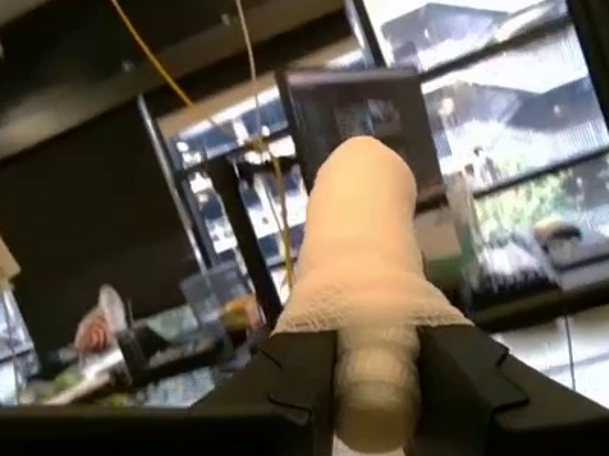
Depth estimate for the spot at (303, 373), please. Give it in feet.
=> 0.2
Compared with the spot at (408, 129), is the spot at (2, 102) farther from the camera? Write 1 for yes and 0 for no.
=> 1
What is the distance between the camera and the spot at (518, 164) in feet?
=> 9.8
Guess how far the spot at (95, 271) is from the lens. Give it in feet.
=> 11.1
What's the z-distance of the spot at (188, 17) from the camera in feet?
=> 10.2
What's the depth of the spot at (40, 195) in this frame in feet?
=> 11.2
